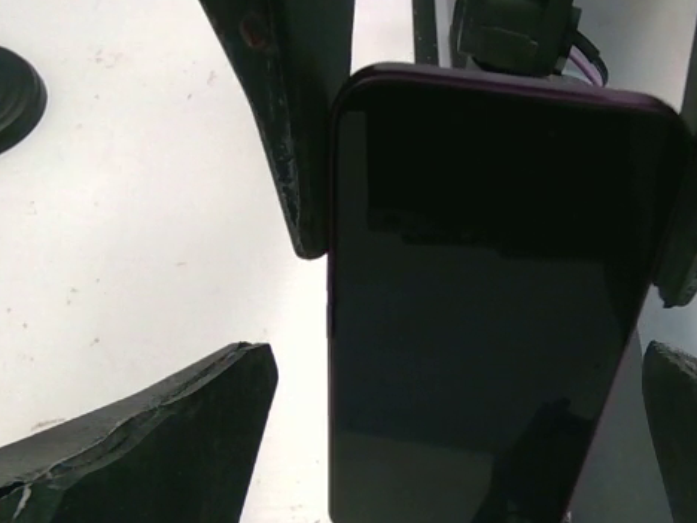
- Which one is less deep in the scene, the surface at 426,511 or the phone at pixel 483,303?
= phone at pixel 483,303
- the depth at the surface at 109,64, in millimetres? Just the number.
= 567
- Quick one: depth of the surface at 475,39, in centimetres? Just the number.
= 42.6
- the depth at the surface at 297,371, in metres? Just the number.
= 0.430
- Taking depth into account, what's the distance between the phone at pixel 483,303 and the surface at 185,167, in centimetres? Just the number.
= 40.8
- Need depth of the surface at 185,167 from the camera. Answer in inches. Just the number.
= 20.2
